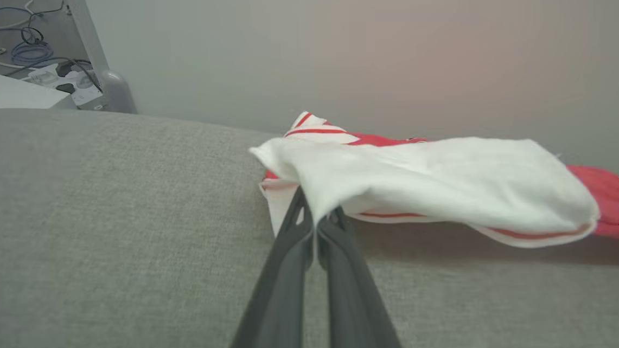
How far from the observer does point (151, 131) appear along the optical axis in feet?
0.666

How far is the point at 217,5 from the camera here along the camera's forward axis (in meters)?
0.332

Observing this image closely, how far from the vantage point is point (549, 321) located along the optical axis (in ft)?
0.495

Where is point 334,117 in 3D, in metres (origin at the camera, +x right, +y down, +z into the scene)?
(0.042, -0.096, 0.448)

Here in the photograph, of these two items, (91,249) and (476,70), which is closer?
(91,249)

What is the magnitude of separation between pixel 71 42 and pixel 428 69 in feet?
3.958

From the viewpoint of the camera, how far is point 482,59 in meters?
0.367

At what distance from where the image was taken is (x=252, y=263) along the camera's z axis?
140 mm

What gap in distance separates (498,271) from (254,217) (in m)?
0.160

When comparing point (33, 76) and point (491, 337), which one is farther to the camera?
point (33, 76)

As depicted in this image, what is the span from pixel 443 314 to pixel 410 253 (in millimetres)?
36

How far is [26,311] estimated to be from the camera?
10.5cm

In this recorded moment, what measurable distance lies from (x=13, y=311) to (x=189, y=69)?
0.375 meters

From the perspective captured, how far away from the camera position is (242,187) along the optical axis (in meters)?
0.176

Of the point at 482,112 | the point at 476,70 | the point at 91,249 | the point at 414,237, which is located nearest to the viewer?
the point at 91,249

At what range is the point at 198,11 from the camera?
1.110 feet

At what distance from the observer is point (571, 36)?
337mm

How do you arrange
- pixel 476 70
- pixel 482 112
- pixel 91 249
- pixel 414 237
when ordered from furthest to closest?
1. pixel 482 112
2. pixel 476 70
3. pixel 414 237
4. pixel 91 249

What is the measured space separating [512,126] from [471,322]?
427 millimetres

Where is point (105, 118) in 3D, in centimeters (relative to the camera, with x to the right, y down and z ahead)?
(-16.7, -4.5, 20.9)

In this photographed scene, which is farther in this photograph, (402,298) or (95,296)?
(402,298)

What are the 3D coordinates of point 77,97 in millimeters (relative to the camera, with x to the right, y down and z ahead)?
(-621, -204, 675)

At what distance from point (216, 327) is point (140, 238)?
63 millimetres
